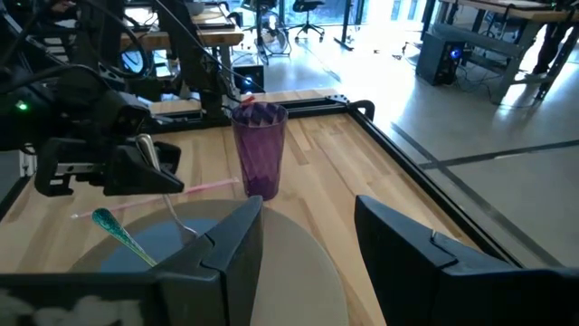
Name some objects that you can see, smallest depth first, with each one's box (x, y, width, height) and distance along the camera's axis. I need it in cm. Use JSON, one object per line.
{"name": "green handled utensil", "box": [92, 208, 65, 58], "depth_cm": 35.9}
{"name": "round beige placemat", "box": [71, 200, 277, 126], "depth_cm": 39.5}
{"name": "purple plastic cup", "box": [232, 102, 56, 98], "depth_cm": 42.9}
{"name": "wooden desk", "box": [0, 90, 472, 235], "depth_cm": 62.8}
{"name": "black computer tower", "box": [233, 59, 31, 35], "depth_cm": 231.2}
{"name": "black office chair", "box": [483, 12, 43, 28], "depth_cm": 282.3}
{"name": "black computer tower", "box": [415, 33, 50, 52], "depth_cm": 313.3}

